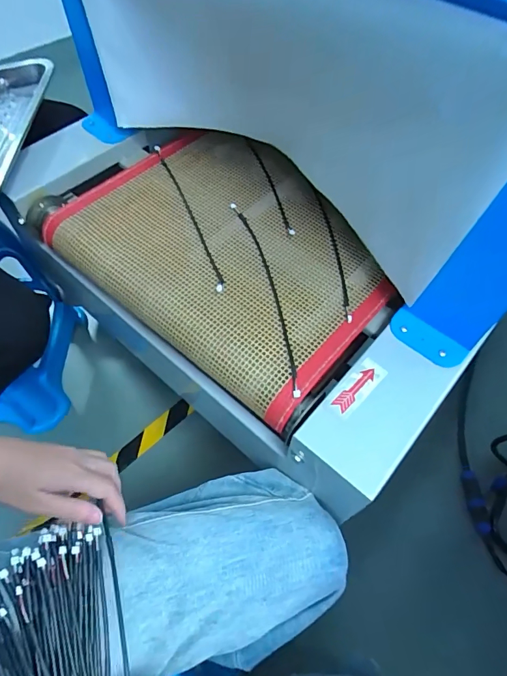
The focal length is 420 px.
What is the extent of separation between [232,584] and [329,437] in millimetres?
155

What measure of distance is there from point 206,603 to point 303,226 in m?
0.420

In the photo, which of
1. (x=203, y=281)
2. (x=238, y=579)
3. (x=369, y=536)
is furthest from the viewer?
(x=369, y=536)

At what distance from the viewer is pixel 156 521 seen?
41.2 centimetres

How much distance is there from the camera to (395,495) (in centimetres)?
102.5

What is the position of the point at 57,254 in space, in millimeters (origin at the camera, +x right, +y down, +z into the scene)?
(-266, -113, 567)

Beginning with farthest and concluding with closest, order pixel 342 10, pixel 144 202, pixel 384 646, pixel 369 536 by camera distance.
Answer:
pixel 369 536 > pixel 384 646 > pixel 144 202 > pixel 342 10

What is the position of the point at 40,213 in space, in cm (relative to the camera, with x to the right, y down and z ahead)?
(-27.8, -16.2, 54.5)

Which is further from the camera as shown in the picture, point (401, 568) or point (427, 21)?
point (401, 568)

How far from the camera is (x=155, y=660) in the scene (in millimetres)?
348

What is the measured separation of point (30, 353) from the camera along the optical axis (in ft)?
1.903

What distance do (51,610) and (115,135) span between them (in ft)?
1.879

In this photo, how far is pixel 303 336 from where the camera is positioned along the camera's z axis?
44.4 centimetres

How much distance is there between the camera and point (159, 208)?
0.540 m

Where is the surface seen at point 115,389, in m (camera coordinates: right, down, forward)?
(-0.370, 0.139, 1.122)

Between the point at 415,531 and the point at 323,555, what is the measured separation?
70.8 cm

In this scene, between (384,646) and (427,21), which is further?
(384,646)

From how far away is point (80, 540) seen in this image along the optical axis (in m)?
0.368

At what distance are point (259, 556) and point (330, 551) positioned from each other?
7.1 centimetres

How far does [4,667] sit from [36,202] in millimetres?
492

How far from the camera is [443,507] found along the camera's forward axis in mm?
964

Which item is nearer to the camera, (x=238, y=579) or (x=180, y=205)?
(x=238, y=579)

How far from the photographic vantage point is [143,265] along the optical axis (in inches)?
19.56
